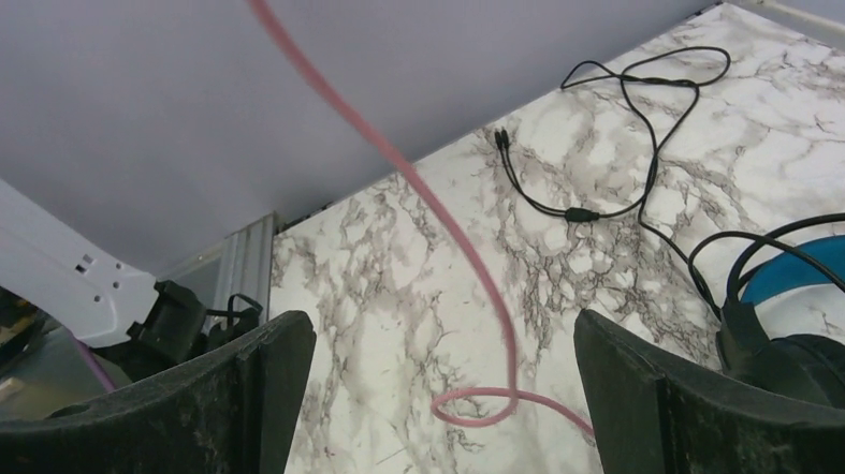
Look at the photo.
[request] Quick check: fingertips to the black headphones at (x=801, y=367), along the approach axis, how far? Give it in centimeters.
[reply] 2.5 cm
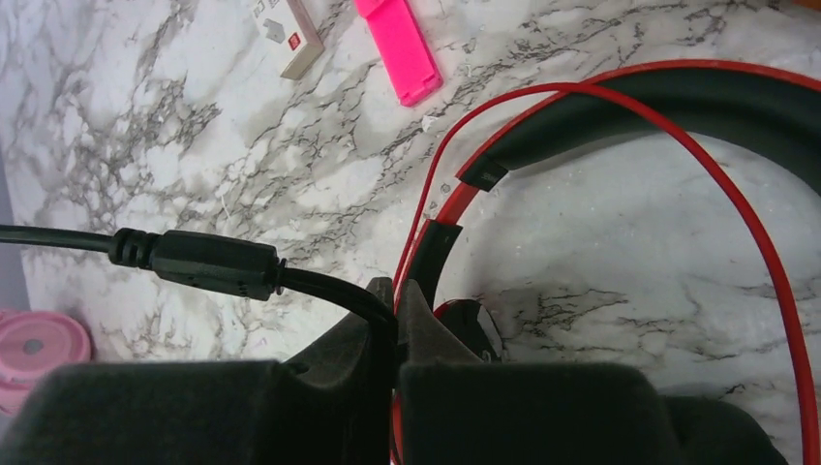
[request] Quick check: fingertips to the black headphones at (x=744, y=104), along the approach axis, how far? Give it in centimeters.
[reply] 3.8 cm
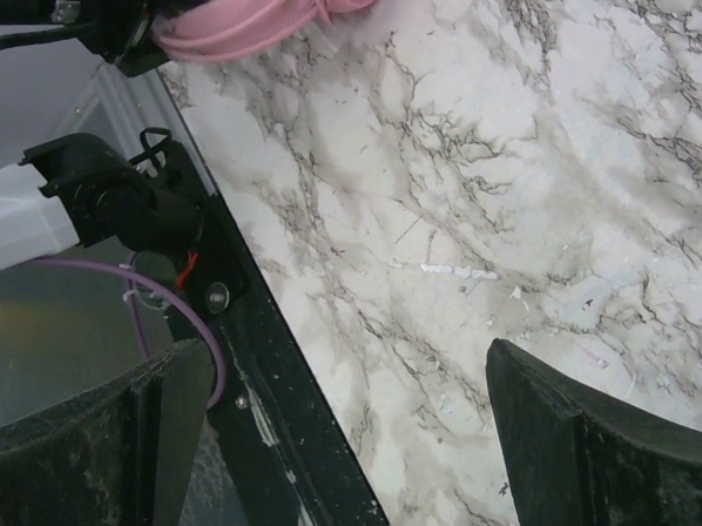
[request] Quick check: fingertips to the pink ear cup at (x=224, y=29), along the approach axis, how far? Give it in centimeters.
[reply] 30.2 cm
